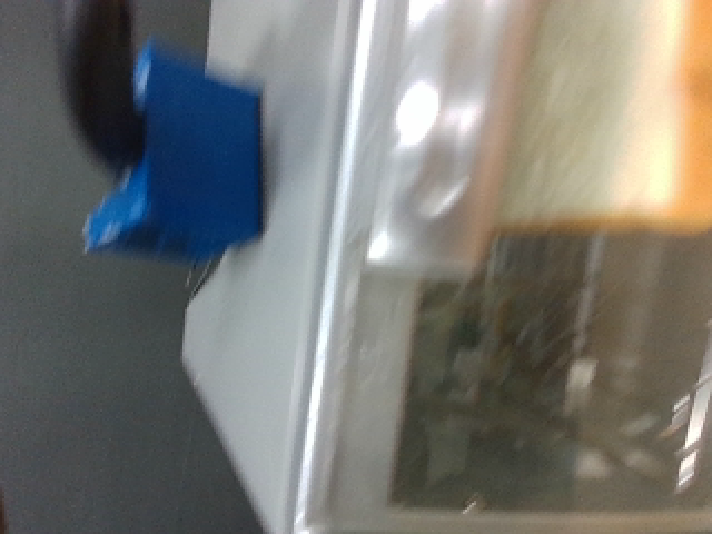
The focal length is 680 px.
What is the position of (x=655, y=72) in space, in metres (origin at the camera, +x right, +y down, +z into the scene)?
(0.081, -0.055, 0.194)

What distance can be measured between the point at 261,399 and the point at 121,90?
0.102 meters

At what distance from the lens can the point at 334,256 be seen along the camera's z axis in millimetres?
171

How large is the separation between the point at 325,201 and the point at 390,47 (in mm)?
41

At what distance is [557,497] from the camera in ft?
0.669

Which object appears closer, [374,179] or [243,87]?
[374,179]

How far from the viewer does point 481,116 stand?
0.116 m

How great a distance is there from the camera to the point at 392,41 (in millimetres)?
160

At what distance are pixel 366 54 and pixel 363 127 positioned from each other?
0.017 meters

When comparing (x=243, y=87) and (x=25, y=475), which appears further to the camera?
(x=25, y=475)

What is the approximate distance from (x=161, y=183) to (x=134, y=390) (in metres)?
0.434

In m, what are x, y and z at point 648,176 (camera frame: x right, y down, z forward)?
(0.080, -0.025, 0.195)

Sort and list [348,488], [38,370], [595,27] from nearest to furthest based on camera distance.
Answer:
[348,488]
[595,27]
[38,370]

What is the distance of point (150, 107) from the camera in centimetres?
19.8

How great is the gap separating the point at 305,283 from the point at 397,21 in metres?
0.070

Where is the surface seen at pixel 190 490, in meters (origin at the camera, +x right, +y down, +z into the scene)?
(-0.170, 0.215, 0.655)

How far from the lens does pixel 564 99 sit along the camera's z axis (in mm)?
228

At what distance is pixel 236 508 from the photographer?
2.257ft

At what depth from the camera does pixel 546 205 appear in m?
0.234

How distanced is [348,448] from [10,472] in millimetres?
515

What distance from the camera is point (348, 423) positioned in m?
0.177

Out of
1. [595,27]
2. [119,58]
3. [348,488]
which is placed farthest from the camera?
[595,27]
